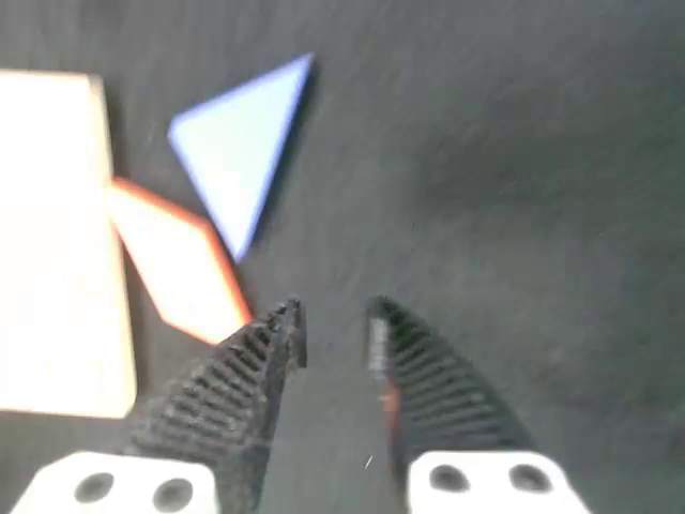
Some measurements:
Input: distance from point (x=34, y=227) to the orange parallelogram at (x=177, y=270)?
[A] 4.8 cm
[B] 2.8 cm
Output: A
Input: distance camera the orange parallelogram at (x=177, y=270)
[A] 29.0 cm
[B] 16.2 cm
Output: B
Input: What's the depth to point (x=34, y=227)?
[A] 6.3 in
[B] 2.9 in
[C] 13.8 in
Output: A
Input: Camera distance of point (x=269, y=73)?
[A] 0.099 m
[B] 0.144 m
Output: B
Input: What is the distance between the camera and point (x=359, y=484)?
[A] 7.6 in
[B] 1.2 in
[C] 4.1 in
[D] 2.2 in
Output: A
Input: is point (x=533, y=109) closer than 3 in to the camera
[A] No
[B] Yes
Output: A
